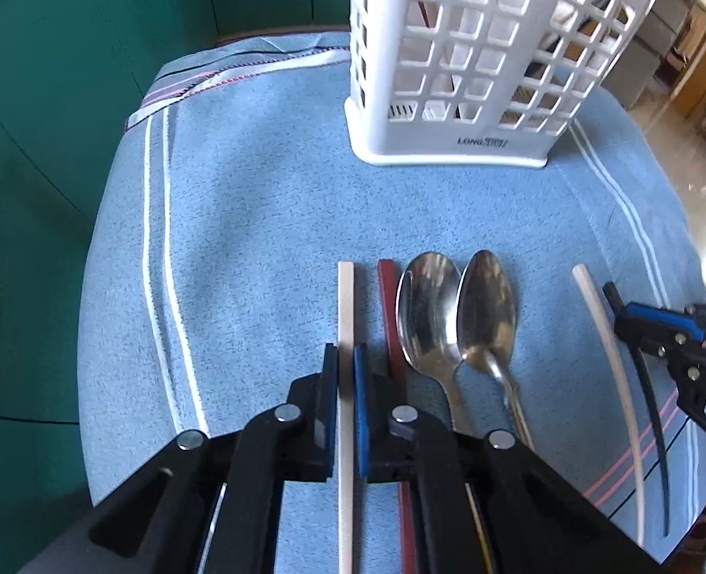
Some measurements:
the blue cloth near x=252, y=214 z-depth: 5.9 inches
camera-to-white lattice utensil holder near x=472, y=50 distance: 3.8 inches
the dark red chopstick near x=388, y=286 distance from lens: 5.6 inches
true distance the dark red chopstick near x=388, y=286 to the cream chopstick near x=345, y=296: 0.8 inches
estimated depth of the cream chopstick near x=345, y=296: 5.4 inches
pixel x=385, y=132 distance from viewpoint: 5.8 inches
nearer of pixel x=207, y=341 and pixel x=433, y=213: pixel x=207, y=341
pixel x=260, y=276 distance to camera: 5.5 inches
